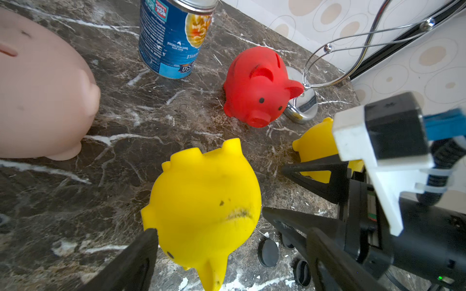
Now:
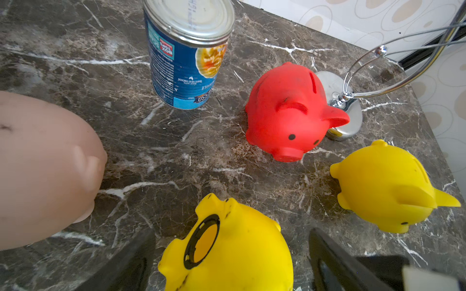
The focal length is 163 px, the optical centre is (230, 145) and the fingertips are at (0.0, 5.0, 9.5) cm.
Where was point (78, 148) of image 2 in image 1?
[83, 72]
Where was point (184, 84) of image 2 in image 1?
[172, 48]
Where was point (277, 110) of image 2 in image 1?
[250, 77]
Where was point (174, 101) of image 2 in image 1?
[160, 67]
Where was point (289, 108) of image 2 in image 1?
[259, 75]
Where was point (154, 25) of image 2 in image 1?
out of view
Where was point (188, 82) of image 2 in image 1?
[176, 47]
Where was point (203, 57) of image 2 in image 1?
[192, 23]
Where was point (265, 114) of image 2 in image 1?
[240, 82]
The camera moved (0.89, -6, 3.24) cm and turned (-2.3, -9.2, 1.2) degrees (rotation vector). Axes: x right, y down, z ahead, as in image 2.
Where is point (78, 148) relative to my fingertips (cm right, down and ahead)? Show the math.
Same point in image 1: (83, 72)
Lens distortion: small, but non-square pixels can throw off triangulation
Depth ≈ 11.2 cm
Right of the camera = (x − centre x) × depth / focal length = (78 − 230) × 11.2 / 163 = -10.4 cm
Down from the camera = (y − centre y) × depth / focal length = (148 − 145) × 11.2 / 163 = 0.2 cm
From the fingertips = (right, down, depth) − fingertips = (-10.4, 0.2, 11.2) − (0.0, 5.0, 9.5) = (-10.4, -4.8, 1.7) cm
Between the fingers? no
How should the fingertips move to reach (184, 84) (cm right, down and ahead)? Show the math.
Same point in image 1: (172, 48)
Lens distortion: small, but non-square pixels can throw off triangulation
Depth ≈ 18.5 cm
Right of the camera ≈ -5.2 cm
Down from the camera ≈ -6.5 cm
From the fingertips = (right, down, depth) − fingertips = (-5.2, -6.5, 18.5) − (0.0, 5.0, 9.5) = (-5.2, -11.5, 9.0) cm
Between the fingers? no
